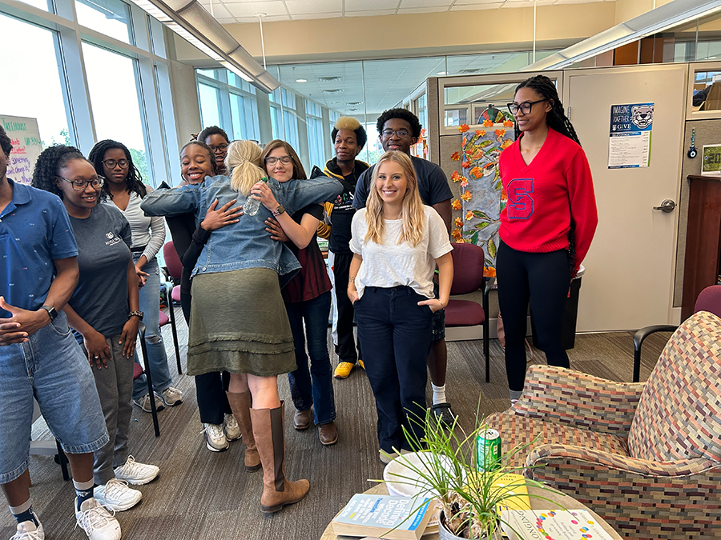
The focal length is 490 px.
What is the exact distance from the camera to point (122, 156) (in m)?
2.85

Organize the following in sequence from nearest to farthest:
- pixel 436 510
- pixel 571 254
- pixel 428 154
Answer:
1. pixel 436 510
2. pixel 571 254
3. pixel 428 154

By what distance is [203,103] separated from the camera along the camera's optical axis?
21.8 feet

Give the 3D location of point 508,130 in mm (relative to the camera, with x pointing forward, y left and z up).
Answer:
(3564, -1069, 1014)

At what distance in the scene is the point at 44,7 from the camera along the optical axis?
3.89 metres

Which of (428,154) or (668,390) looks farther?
(428,154)

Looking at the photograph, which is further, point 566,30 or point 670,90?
point 566,30

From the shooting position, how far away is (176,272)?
366 cm

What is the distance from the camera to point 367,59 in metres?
6.73

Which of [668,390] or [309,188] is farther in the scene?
[309,188]

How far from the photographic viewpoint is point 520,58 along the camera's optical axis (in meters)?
6.86

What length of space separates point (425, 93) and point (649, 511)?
2992mm

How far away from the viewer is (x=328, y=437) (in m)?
2.53

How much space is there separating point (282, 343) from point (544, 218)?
4.44ft

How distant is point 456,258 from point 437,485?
7.72 feet

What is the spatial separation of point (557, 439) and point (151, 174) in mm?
5607

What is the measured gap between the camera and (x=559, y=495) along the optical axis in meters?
1.25

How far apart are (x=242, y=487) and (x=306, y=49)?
5839 millimetres

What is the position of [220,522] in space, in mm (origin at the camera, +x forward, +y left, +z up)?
(2025, 574, -1040)

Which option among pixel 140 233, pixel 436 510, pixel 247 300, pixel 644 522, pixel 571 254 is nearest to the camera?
pixel 436 510

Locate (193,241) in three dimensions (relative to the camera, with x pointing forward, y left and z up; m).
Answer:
(2.02, 0.68, 0.12)

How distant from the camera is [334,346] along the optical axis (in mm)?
3934

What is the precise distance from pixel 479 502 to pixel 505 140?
305 centimetres
